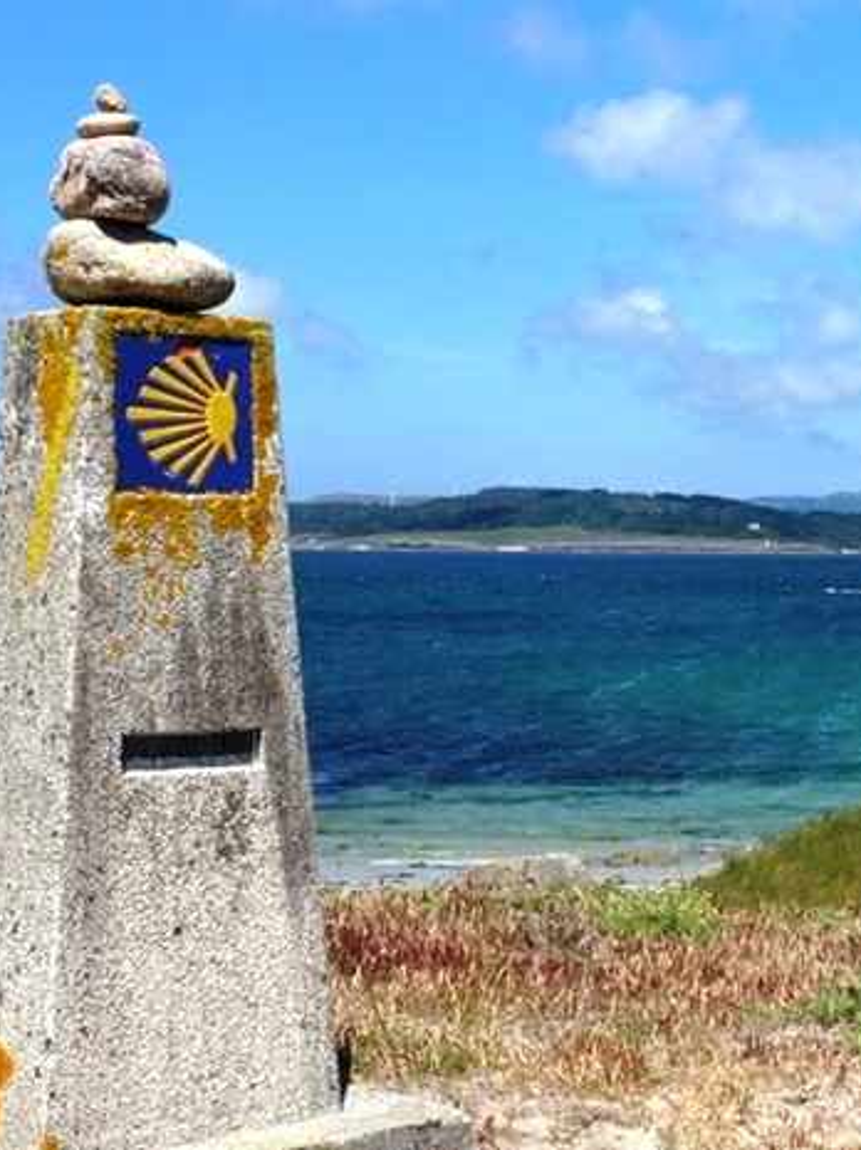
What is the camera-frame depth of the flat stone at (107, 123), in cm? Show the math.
Edges: (75, 128), (140, 124)
Actual size across the line of sight ≈ 29.7 cm
Apparent size = √((140 − 75)² + (128 − 124)²) = 65 px
Focal length ≈ 1800 px
Depth = focal length × actual size / apparent size = 1800 × 29.7 / 65 = 822.5 cm
